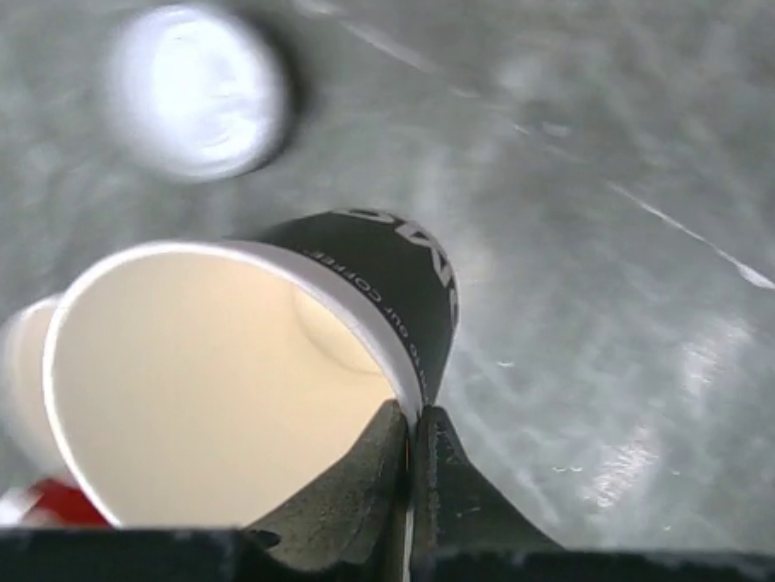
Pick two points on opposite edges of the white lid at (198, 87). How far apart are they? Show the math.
Physical size: about 9.3 cm
Edges: (198, 4), (198, 180)
Apparent size = 180 - 4 = 176 px
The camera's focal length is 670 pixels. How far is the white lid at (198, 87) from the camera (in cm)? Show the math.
Distance = focal length * physical size / apparent size = 670 * 9.3 / 176 = 35.4 cm
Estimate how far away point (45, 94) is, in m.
0.448
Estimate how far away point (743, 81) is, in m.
0.351
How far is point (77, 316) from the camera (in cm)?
14.4
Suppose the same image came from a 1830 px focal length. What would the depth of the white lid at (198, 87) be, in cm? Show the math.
Distance = focal length * physical size / apparent size = 1830 * 9.3 / 176 = 96.7 cm
